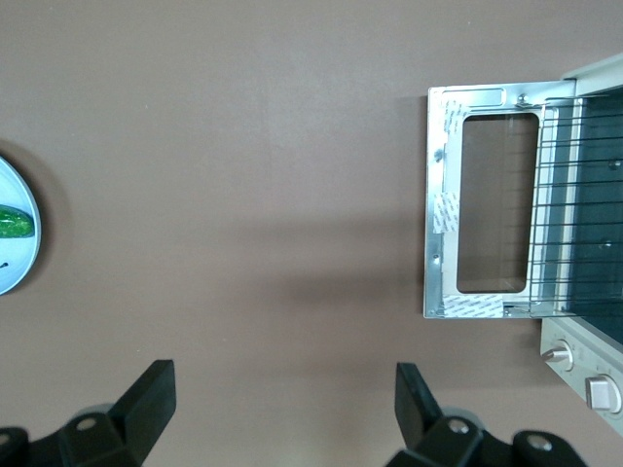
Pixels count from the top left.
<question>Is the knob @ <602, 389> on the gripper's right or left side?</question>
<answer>Right, as far as I can tell.</answer>
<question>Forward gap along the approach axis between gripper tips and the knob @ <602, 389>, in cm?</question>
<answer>Roughly 20.3 centimetres.</answer>
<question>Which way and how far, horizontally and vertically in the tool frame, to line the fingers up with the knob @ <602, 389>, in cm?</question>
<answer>Shift 29.4 centimetres right and 12.9 centimetres down.</answer>
